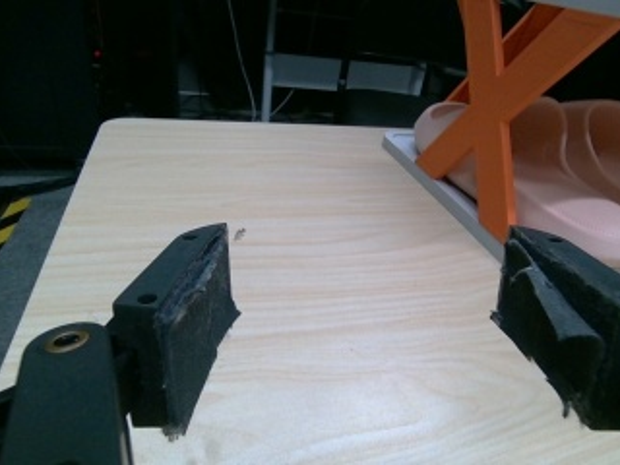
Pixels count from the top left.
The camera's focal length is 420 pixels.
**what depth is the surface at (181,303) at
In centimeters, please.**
It's roughly 7.5 centimeters from the lens.

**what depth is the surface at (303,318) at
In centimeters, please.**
It's roughly 22.9 centimeters from the lens.

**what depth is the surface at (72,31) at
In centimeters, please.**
It's roughly 132.5 centimeters from the lens.

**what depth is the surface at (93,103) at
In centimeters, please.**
It's roughly 143.6 centimeters from the lens.

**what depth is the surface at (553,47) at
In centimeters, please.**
It's roughly 24.5 centimeters from the lens.

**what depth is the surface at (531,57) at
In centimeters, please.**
It's roughly 26.0 centimeters from the lens.

